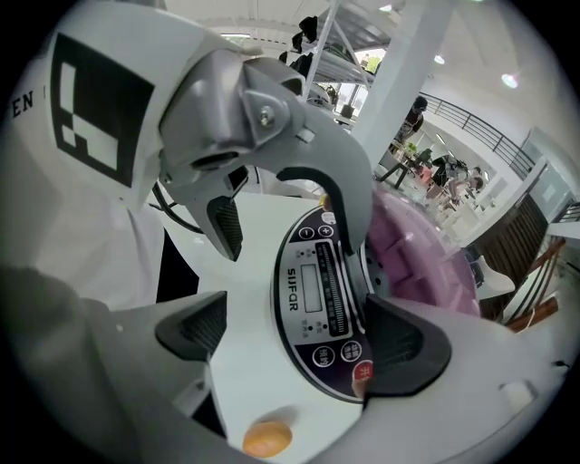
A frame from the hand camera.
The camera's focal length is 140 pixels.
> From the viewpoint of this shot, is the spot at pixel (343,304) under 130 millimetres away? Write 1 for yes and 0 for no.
1
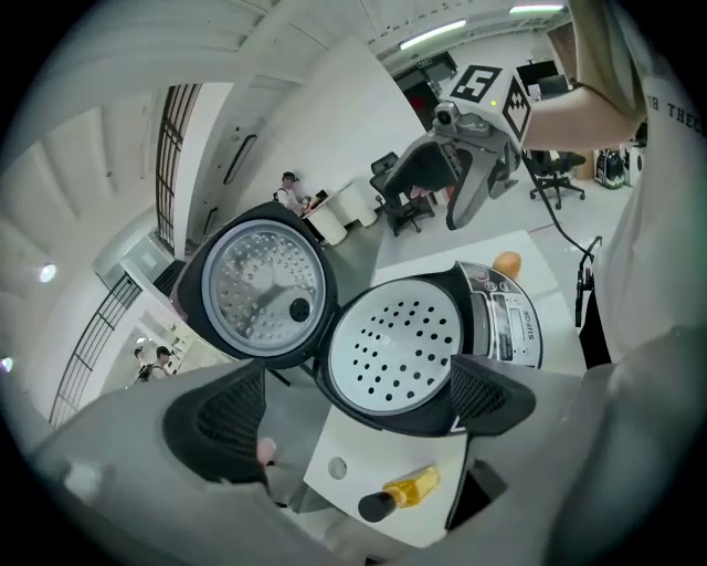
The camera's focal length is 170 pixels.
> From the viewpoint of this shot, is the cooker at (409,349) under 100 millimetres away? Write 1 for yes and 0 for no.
0
